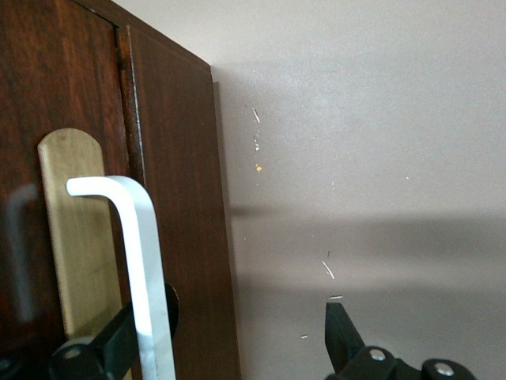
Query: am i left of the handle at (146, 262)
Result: No
